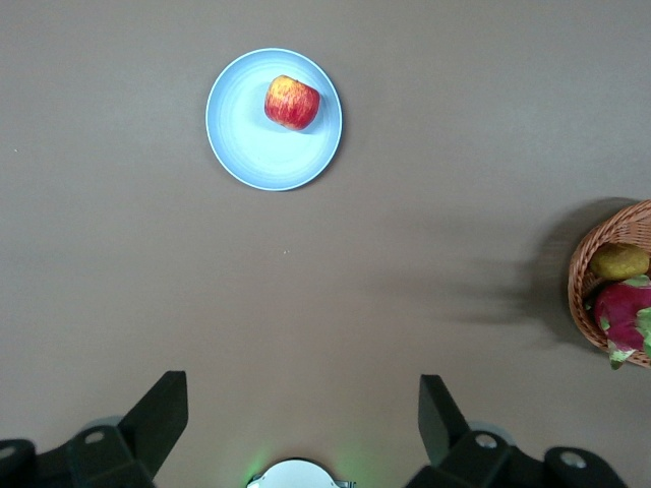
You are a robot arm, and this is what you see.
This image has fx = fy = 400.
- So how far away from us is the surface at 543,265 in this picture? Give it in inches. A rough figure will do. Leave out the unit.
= 25
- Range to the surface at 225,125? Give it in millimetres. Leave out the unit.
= 586
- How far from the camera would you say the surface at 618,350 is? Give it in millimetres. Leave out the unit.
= 551
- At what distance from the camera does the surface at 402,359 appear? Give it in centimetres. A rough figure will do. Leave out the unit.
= 67
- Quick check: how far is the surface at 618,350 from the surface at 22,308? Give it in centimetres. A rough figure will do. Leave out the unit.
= 95
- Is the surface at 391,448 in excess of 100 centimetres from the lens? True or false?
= False.
